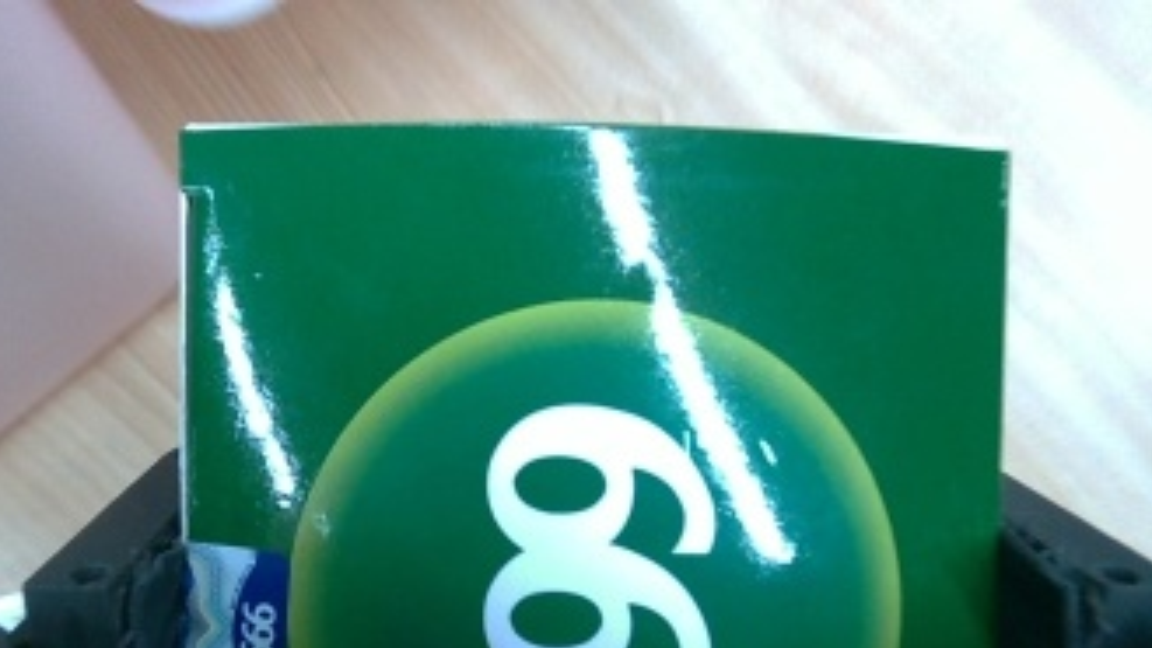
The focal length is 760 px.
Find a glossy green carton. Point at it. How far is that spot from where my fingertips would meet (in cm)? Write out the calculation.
Where the fingertips would meet: at (552, 464), depth ≈ 11.2 cm
Glossy green carton: at (593, 355), depth ≈ 7.1 cm
Forward = object depth − fingertip depth = 7.1 − 11.2 = -4.1 cm
Right of the fingertips ≈ 0.1 cm
Down from the fingertips ≈ -1.2 cm
Total distance = √(forward² + right² + down²) = √((-4.1)² + 0.1² + (-1.2)²) = 4.3 cm
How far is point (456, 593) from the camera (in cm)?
7.1
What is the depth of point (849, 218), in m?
0.07
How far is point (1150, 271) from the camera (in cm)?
24.1
